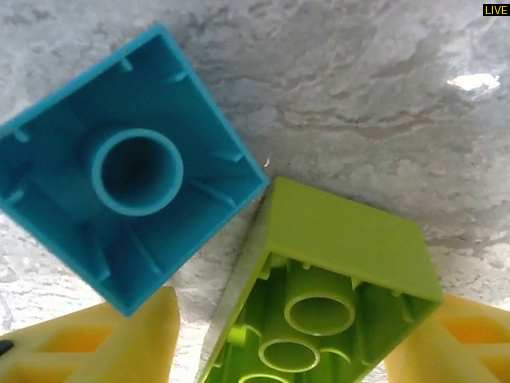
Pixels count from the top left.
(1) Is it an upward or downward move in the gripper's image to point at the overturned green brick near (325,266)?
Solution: Up
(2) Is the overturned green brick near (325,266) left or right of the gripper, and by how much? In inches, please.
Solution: Right 0.3 inches
